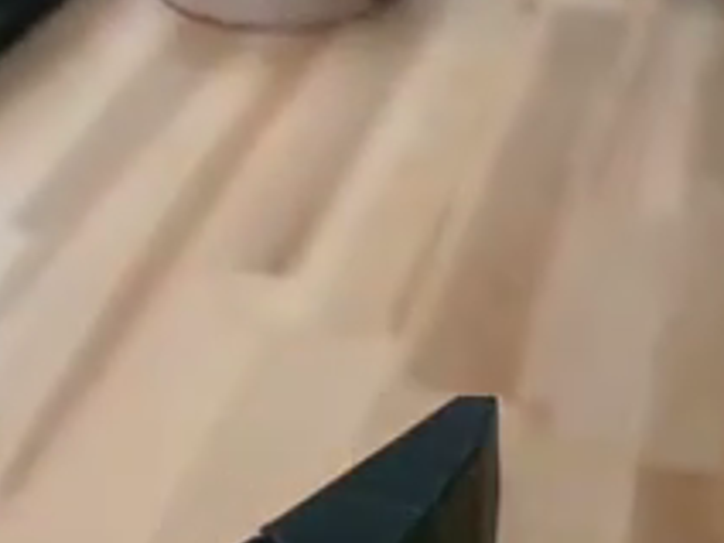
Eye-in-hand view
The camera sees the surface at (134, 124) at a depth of 20 in.
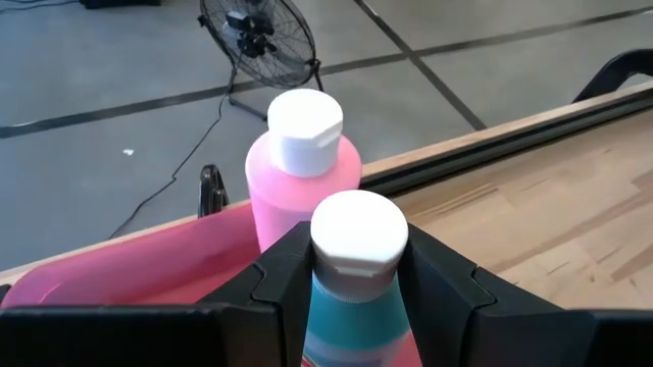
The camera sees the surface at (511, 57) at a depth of 83 in.
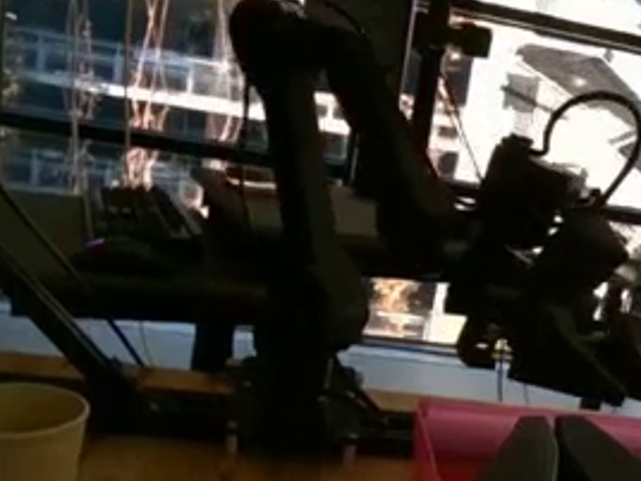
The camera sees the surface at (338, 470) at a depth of 27 in.
